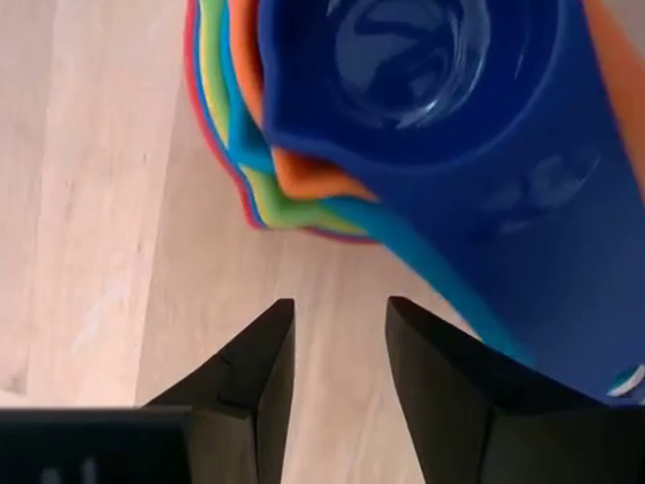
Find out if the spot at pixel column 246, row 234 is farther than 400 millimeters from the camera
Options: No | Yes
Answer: No
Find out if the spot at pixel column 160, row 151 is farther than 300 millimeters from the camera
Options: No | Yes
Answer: No
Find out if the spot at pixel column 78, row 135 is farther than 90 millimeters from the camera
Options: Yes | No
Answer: Yes
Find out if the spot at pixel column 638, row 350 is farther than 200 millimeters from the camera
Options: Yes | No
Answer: No
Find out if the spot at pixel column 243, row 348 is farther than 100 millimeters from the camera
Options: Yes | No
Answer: No
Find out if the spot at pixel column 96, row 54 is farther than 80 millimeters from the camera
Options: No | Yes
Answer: Yes
